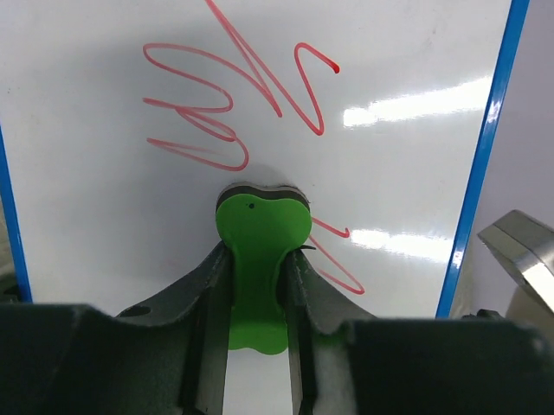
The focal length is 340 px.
The photo places the point at (273, 333) at a depth of 0.15 m.
Of the point at (552, 292) and the point at (346, 317), the one with the larger depth is the point at (552, 292).
Relative to the camera, the point at (388, 169) sits at a depth of 0.17 m.
Looking through the camera, the point at (248, 225) is about 0.13 m away.
The point at (239, 307) lies at roughly 0.14 m from the camera.
The distance between the lens and the point at (35, 179) is 0.17 m.
Going straight from the point at (552, 292) to the point at (239, 307) covers 0.13 m.
